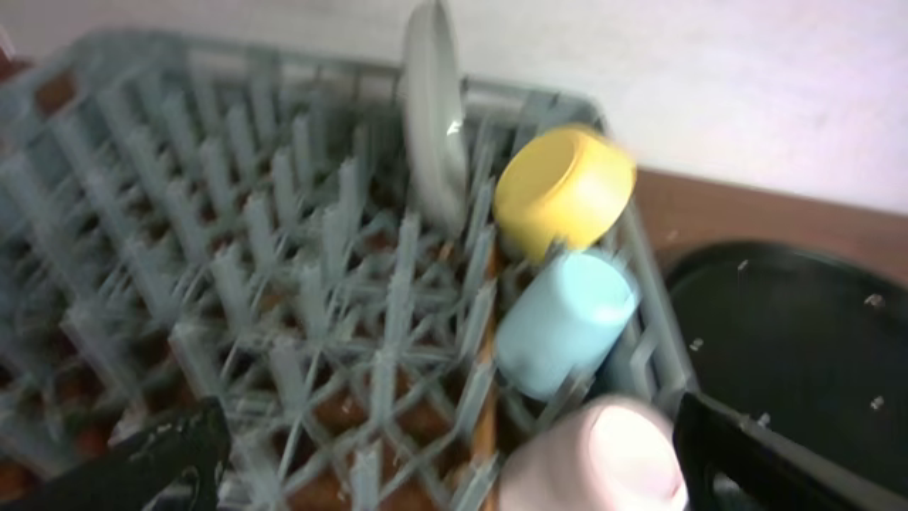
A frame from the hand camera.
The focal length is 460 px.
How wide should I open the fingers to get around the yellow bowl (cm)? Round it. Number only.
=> 11
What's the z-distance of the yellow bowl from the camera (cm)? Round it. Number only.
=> 34
